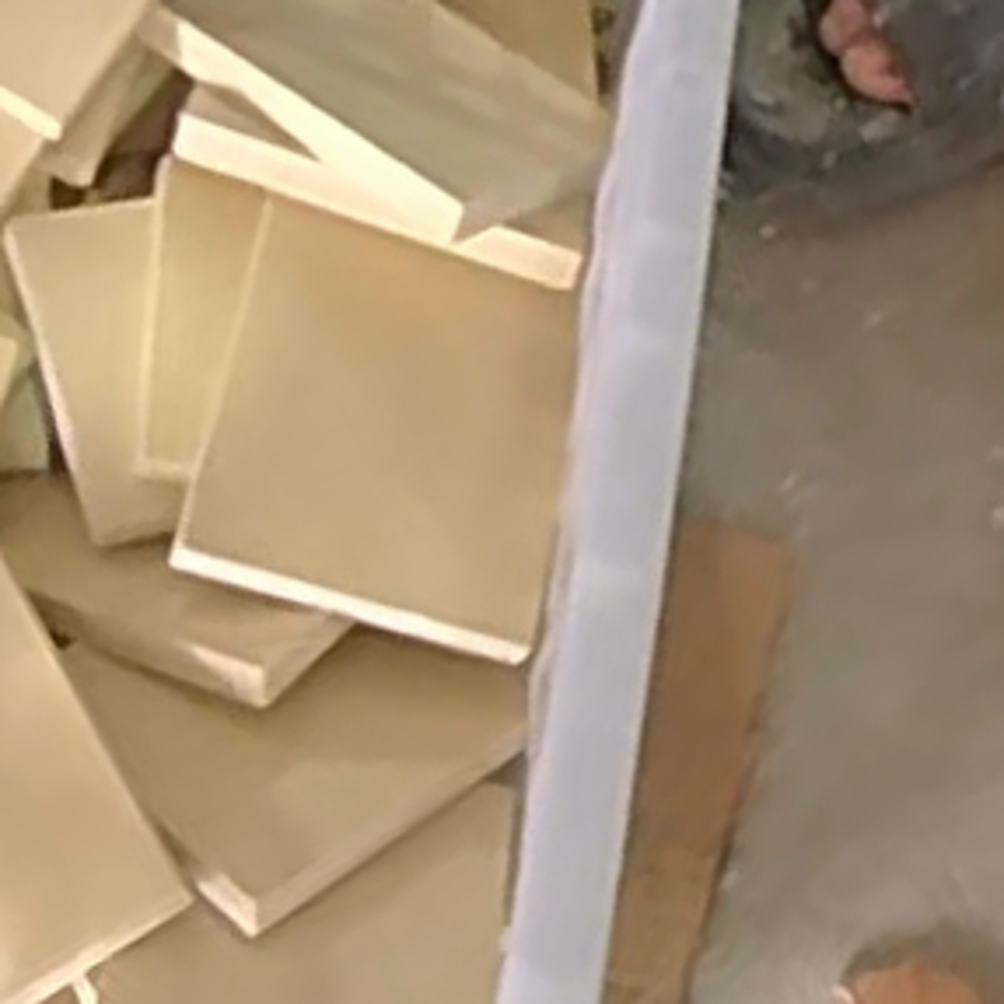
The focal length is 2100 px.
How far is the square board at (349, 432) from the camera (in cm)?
47.0
